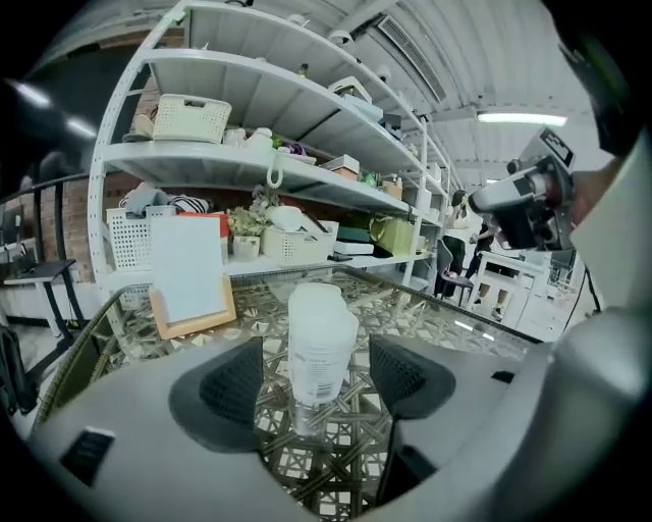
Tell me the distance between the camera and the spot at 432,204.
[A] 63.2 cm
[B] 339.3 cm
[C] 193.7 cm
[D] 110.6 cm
C
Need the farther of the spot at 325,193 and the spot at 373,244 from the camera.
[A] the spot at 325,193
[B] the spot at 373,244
B
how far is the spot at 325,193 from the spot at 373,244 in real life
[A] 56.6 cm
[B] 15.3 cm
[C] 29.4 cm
A
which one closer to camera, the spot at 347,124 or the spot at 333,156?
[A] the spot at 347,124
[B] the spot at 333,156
A
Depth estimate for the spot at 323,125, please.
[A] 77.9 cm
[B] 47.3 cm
A
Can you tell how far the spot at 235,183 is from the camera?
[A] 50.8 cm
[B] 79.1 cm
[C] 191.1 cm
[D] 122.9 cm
B
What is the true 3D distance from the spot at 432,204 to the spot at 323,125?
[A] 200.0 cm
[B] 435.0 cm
A
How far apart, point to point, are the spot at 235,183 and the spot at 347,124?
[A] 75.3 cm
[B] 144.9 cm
A
